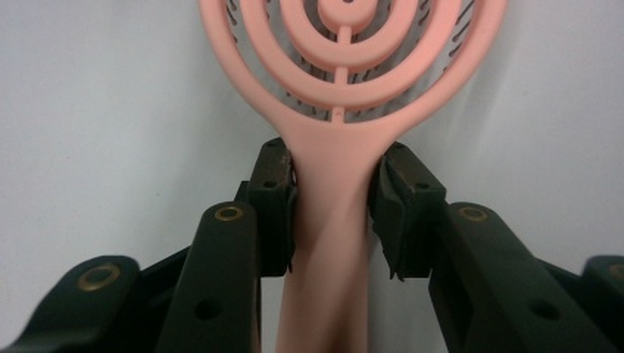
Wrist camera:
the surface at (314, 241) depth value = 8 cm
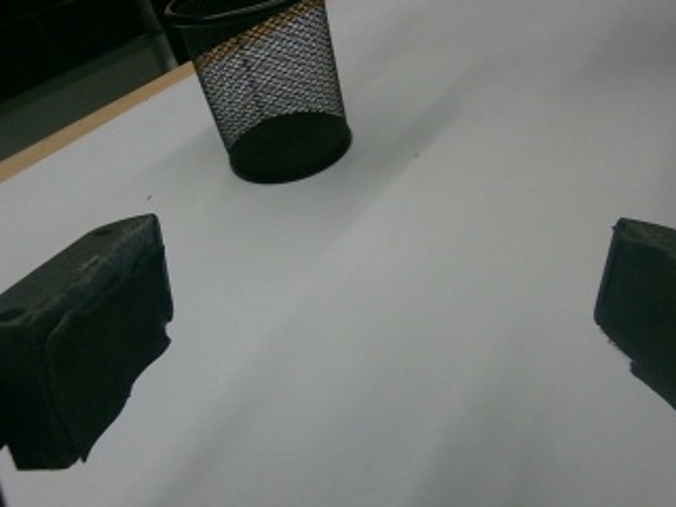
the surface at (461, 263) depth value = 21 cm
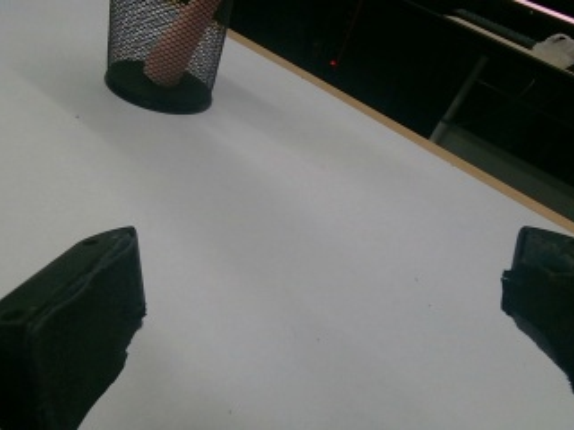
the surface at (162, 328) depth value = 16 cm
